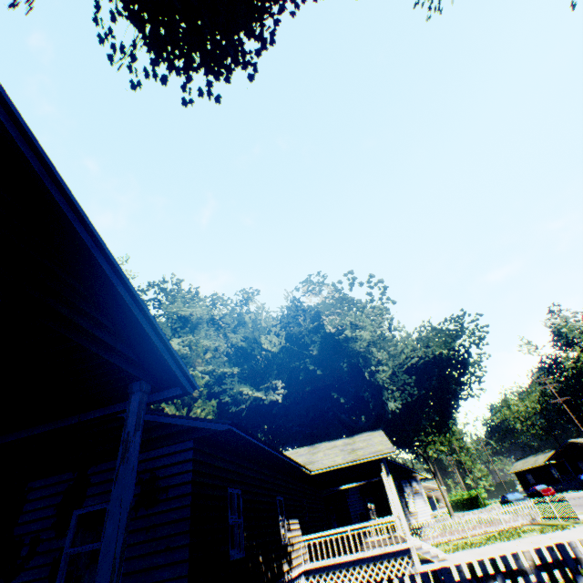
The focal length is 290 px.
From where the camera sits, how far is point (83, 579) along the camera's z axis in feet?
44.3

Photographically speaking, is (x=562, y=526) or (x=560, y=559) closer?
(x=560, y=559)

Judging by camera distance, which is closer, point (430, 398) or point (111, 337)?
point (111, 337)

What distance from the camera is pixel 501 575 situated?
494cm

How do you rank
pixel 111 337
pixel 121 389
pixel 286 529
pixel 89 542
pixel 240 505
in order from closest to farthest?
pixel 111 337, pixel 121 389, pixel 240 505, pixel 286 529, pixel 89 542

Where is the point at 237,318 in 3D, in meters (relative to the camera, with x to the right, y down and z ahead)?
(-5.11, 2.53, 27.48)

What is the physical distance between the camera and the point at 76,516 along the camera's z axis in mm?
7074

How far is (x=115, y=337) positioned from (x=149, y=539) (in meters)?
5.19

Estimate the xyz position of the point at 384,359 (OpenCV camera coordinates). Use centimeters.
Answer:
(667, 485, 2081)

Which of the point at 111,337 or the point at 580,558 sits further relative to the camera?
the point at 580,558

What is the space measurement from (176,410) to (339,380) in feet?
39.7

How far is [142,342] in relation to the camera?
15.1 ft

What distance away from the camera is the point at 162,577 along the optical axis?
5.97 metres

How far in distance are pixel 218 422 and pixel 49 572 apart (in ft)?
15.9

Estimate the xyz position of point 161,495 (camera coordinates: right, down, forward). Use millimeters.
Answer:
(-3070, 4815, 6895)

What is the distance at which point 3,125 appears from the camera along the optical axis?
9.89 ft

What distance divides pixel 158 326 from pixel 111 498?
228 cm

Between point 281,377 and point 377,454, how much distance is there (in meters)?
11.0

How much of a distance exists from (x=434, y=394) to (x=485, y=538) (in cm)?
914

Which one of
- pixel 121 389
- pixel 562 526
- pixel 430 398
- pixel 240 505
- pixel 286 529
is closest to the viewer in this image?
pixel 121 389

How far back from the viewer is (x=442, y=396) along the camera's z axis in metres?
23.4

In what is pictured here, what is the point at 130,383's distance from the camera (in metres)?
4.72

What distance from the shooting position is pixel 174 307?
88.2 feet
